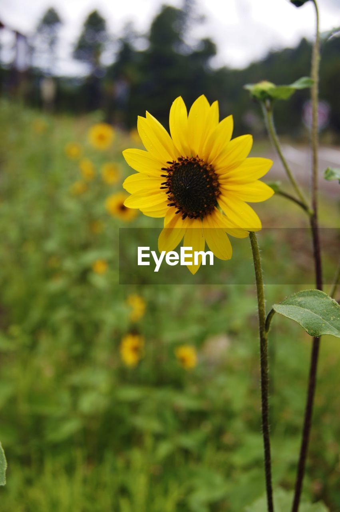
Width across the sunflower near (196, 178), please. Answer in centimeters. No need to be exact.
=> Approx. 6 cm.
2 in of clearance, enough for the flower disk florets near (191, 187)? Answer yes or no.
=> Yes.
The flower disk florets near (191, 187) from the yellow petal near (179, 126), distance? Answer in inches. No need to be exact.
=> Approx. 1 in.
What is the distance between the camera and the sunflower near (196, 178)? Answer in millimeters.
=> Approx. 244 mm.
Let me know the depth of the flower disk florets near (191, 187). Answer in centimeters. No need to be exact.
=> Approx. 24 cm.
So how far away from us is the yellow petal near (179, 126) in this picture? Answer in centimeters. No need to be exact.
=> Approx. 23 cm.
